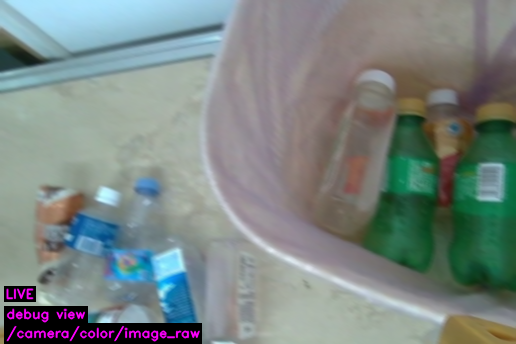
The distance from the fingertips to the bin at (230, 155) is 0.12 m.
